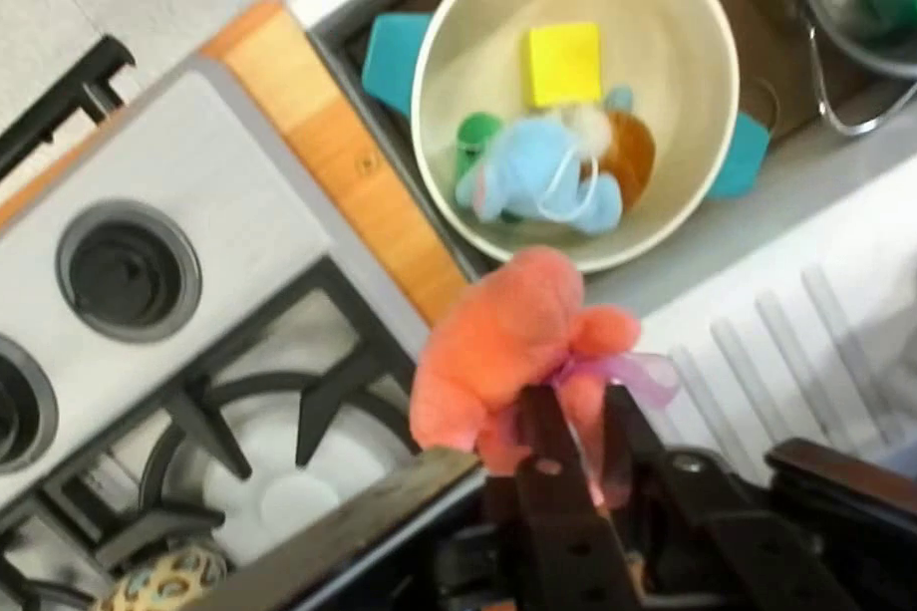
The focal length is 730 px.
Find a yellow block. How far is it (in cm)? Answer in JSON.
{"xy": [565, 64], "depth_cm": 29.7}
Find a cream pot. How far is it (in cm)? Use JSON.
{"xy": [675, 60], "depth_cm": 30.5}
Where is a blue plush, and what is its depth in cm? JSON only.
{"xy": [540, 164], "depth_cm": 26.6}
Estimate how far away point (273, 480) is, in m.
0.265
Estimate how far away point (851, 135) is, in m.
0.289
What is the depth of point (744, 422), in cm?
28.5
